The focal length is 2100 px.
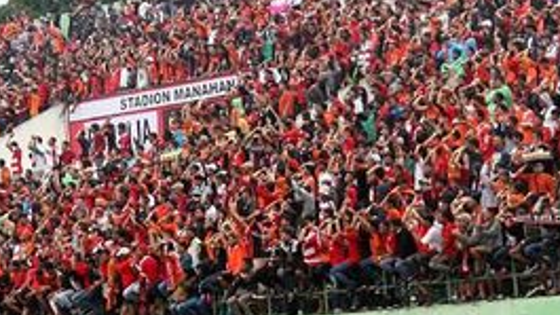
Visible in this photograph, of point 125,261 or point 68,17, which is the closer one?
point 125,261

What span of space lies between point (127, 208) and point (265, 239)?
390 centimetres

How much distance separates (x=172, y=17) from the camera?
4588cm

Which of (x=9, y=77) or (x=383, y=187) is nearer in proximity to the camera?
(x=383, y=187)

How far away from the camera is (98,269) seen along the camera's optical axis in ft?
106

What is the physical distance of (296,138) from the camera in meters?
32.6

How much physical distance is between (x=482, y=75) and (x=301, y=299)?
4458 millimetres

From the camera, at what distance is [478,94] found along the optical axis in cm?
3004

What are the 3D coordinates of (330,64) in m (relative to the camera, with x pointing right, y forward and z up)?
(0.85, 35.39, 1.57)

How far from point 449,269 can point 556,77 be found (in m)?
3.95

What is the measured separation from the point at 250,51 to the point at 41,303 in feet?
29.0

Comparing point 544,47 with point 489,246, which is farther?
point 544,47

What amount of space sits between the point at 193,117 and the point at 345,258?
9.75 meters

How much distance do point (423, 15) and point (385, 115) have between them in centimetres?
502

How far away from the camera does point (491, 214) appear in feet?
86.1

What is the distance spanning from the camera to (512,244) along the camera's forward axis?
2603 centimetres

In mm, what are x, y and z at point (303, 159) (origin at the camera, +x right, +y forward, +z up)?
(348, 31439, -32)

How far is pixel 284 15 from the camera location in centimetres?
4104

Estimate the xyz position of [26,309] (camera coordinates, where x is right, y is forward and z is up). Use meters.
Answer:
(-4.05, 33.60, -2.43)

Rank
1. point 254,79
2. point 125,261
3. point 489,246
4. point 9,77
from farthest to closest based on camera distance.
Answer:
point 9,77 > point 254,79 > point 125,261 > point 489,246

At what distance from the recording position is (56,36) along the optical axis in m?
49.4

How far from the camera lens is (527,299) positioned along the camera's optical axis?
86.6ft

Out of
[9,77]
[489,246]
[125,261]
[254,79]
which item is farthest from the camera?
[9,77]
